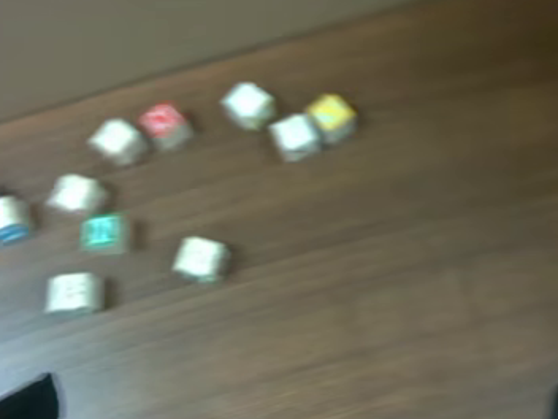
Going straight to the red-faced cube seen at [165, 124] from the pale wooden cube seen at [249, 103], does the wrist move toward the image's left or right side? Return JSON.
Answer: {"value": "left"}
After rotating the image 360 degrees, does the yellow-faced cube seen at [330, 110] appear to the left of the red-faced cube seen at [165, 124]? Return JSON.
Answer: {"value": "no"}
